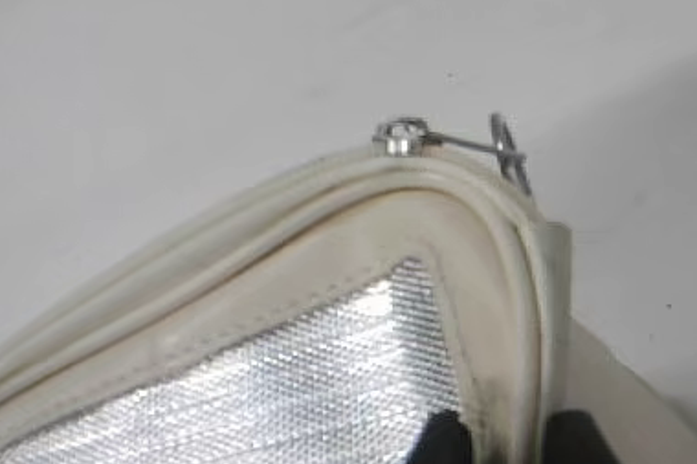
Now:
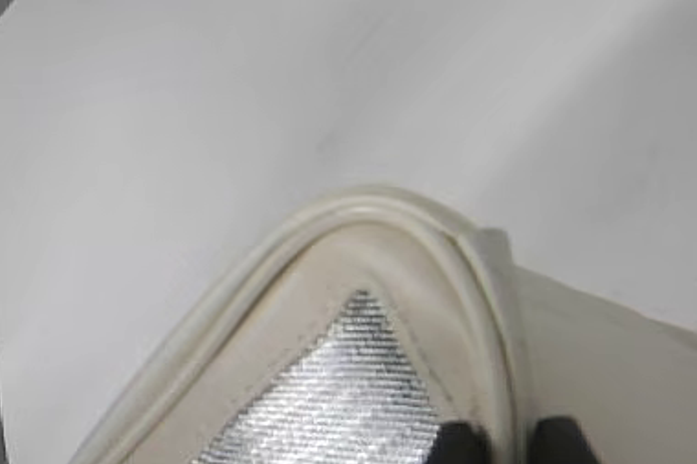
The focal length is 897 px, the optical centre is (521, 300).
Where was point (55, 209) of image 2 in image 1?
[2, 58]
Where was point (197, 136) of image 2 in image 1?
[184, 34]
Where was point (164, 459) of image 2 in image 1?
[147, 361]
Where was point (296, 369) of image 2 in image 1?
[318, 316]
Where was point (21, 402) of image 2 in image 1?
out of view
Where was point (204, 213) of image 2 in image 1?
[169, 114]
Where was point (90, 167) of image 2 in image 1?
[55, 28]
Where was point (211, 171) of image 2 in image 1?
[190, 74]
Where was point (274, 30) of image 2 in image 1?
out of view
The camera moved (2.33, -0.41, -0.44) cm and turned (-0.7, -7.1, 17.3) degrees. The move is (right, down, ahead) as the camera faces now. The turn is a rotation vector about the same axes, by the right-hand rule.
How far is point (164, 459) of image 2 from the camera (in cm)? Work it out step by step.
Match in image 1: (147, 361)
Lens distortion: small
With the camera's turn undone = (147, 361) rotated by (0.7, 7.1, -17.3) degrees = (302, 436)
Disparity in x = 302 − 164 = 138 px
Pixels from centre = 302 − 521 = -219 px
Depth = (focal length × move right − pixels from centre × move ahead) ÷ disparity = (897 × 2.33 − (-219) × (-0.44)) ÷ 138 = (2090.01 − 96.36) ÷ 138 = 1993.65 ÷ 138 = 14.4 cm
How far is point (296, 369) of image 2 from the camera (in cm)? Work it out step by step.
Match in image 1: (318, 316)
Lens distortion: small
With the camera's turn undone = (318, 316) rotated by (0.7, 7.1, -17.3) degrees = (443, 347)
Disparity in x = 443 − 296 = 147 px
Pixels from centre = 443 − 521 = -78 px
Depth = (focal length × move right − pixels from centre × move ahead) ÷ disparity = (897 × 2.33 − (-78) × (-0.44)) ÷ 147 = (2090.01 − 34.32) ÷ 147 = 2055.69 ÷ 147 = 14.0 cm
